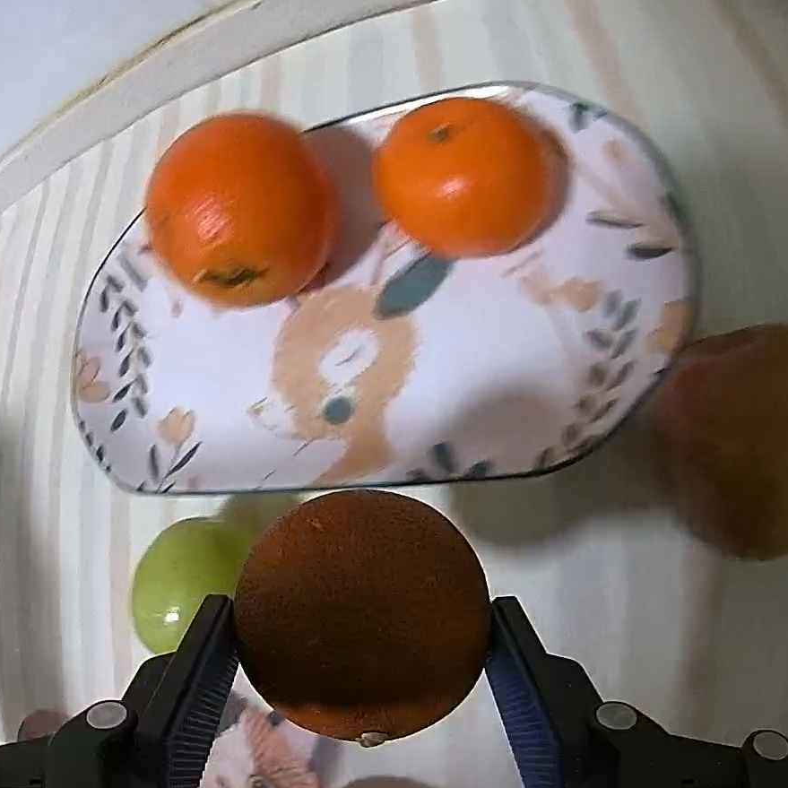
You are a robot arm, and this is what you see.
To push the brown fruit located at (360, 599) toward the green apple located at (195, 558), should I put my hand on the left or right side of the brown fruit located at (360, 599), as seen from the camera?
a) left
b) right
b) right
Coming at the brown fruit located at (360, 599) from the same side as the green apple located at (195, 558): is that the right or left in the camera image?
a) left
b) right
a) left
